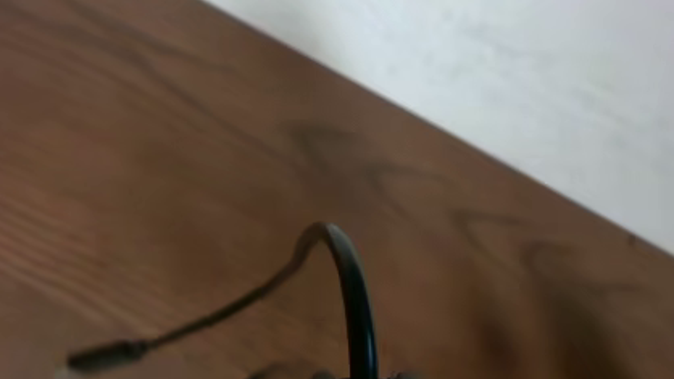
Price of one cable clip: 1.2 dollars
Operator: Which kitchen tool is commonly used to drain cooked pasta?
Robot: A colander
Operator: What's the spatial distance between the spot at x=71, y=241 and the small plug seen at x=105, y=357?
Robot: 10.3 cm
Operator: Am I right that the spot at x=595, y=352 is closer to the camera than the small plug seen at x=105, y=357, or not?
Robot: no
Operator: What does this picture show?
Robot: A blurry close-up shows a black cable with a connector at its end, arching over a brown wood-grain surface beside a pale area.
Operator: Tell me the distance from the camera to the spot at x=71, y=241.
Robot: 45.2 cm
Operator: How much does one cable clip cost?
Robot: One cable clip costs 1.2 dollars.
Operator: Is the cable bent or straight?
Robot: The cable is bent.
